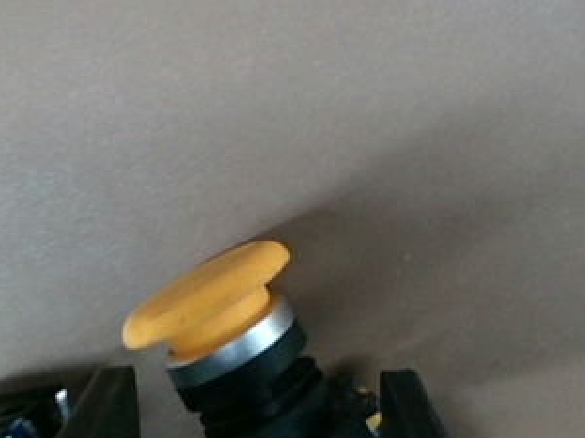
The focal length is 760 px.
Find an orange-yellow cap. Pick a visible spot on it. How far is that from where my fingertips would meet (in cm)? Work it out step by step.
Where the fingertips would meet: at (257, 401), depth ≈ 16.4 cm
Orange-yellow cap: at (218, 300), depth ≈ 15.6 cm
Forward = object depth − fingertip depth = 15.6 − 16.4 = -0.8 cm
Right of the fingertips ≈ -0.8 cm
Down from the fingertips ≈ -2.4 cm
Distance = √(forward² + right² + down²) = √((-0.8)² + (-0.8)² + (-2.4)²) = 2.7 cm
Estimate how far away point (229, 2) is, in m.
0.175
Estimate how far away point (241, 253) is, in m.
0.171
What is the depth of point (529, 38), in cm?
16.6
